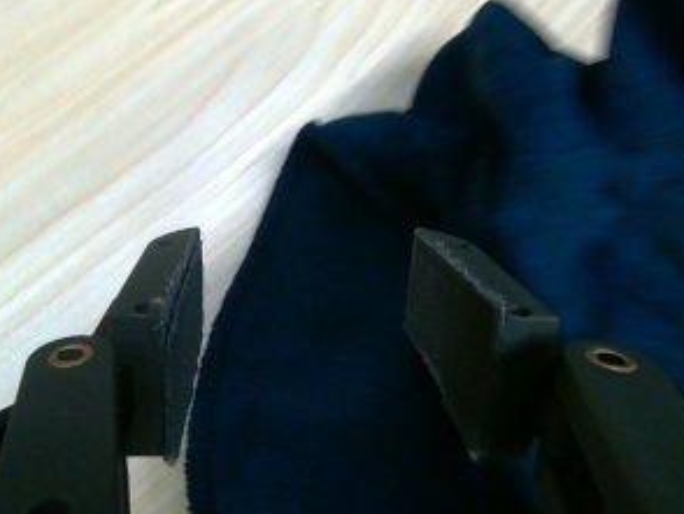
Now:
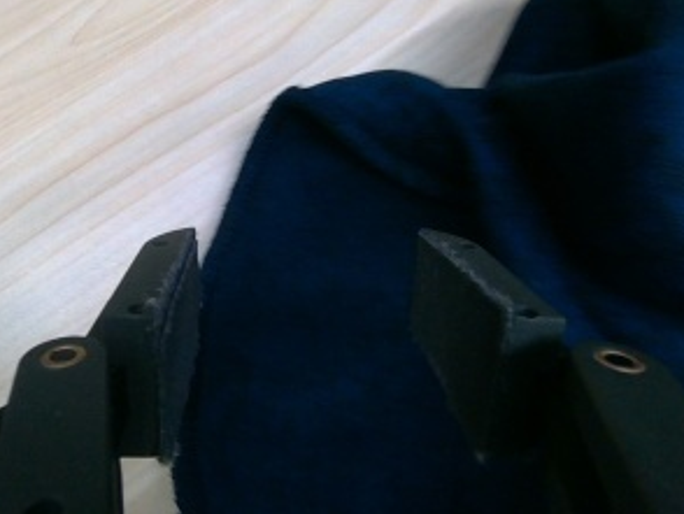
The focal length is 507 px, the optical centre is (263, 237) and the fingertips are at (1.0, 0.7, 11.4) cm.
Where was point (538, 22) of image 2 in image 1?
[432, 95]
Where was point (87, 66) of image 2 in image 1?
out of view
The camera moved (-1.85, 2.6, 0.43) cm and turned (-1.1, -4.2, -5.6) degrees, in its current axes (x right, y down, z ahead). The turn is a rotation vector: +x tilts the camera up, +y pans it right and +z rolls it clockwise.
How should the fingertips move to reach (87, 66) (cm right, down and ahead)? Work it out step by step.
Same point in image 1: out of view, so can't triangulate
Estimated depth ≈ 20.6 cm
Right of the camera = (x - centre x) * depth / focal length = (87 - 263) * 20.6 / 507 = -7.2 cm
Down from the camera = (y - centre y) * depth / focal length = (66 - 237) * 20.6 / 507 = -6.9 cm
Offset = (right, down, depth) - fingertips = (-7.2, -6.9, 20.6) - (1.0, 0.7, 11.4) = (-8.2, -7.6, 9.2) cm
If I closed now, would that point be between the fingertips? no
